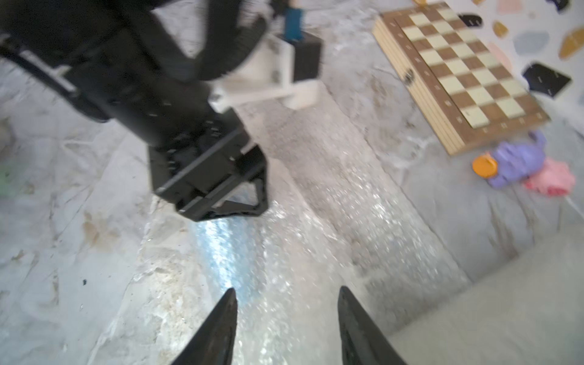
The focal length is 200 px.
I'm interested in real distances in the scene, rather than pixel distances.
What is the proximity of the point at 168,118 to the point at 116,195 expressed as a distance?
201 millimetres

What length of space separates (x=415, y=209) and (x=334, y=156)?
111 millimetres

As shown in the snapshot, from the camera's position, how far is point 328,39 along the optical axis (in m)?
0.355

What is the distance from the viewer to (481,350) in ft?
0.425

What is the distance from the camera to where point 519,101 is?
260 mm

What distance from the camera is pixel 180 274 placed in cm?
21.6

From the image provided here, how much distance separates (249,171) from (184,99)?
0.055 metres

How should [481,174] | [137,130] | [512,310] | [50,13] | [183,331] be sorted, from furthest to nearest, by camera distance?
[481,174] → [183,331] → [512,310] → [137,130] → [50,13]

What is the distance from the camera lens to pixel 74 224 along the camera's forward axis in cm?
23.7

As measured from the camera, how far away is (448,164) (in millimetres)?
262

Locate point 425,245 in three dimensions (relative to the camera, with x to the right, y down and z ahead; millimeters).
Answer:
(152, 66, 225)

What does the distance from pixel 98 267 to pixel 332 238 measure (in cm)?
25.5

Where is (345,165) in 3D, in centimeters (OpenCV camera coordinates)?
(7.3, -1.9, 26.2)

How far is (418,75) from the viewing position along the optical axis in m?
0.282

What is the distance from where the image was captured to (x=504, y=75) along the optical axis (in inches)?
10.98

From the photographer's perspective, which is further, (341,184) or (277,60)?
(341,184)

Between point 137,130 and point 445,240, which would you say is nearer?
point 137,130

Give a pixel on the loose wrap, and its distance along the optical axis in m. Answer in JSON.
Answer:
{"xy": [316, 237], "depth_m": 0.229}
